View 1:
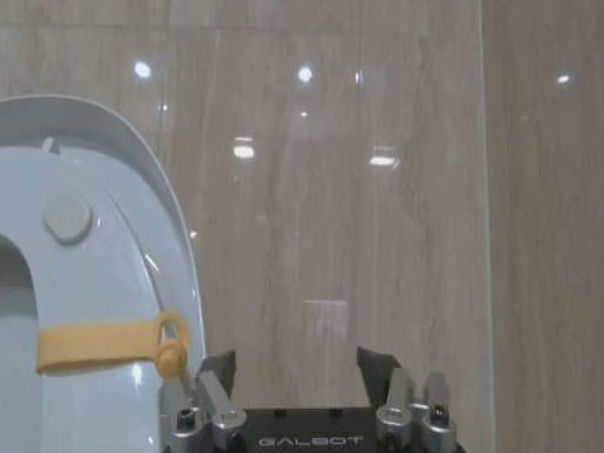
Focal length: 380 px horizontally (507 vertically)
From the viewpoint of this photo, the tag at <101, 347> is 21.2 centimetres away.
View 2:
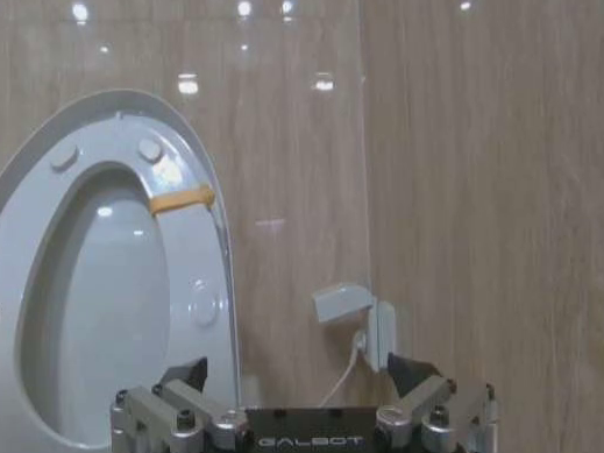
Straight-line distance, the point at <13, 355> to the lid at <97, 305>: 11.6 centimetres.
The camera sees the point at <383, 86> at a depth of 80.6 centimetres.
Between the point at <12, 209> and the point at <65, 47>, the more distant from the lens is the point at <65, 47>.
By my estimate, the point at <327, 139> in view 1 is 57.3 centimetres from the camera.
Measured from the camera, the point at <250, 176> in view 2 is 87.5 centimetres away.
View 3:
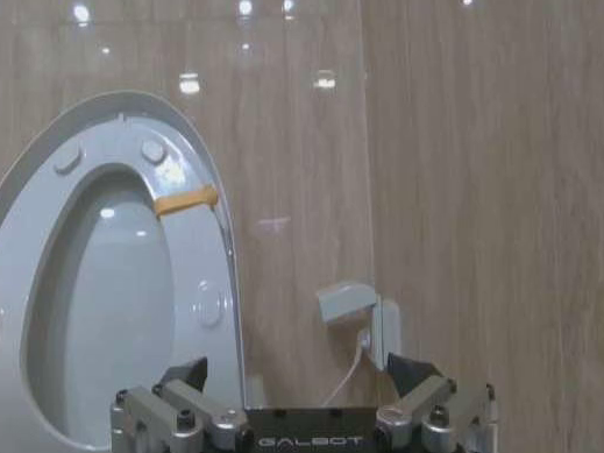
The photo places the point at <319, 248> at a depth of 86.9 centimetres.
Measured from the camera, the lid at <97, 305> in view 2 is 55.5 centimetres away.
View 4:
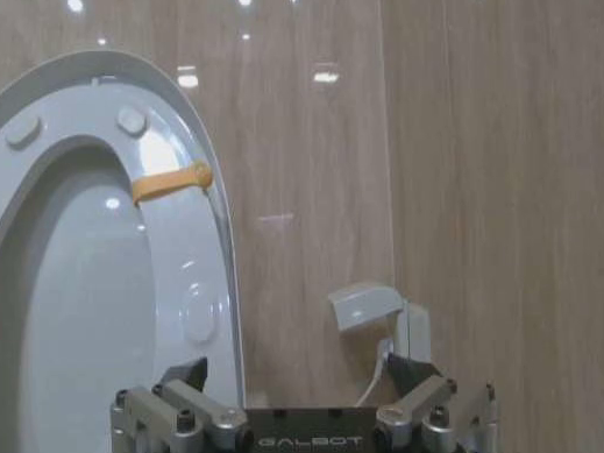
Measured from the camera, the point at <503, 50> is 44.2 centimetres away.
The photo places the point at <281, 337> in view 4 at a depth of 72.7 centimetres.
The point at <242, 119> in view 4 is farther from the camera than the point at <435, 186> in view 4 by 14.8 centimetres.
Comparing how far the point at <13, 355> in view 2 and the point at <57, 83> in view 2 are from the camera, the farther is the point at <57, 83> in view 2.
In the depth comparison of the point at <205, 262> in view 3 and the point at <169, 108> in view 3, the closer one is the point at <205, 262> in view 3.
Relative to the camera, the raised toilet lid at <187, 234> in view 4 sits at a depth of 41.4 centimetres.
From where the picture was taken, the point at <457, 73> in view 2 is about 51.5 centimetres away.
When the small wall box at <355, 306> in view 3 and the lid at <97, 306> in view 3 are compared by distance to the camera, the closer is the lid.
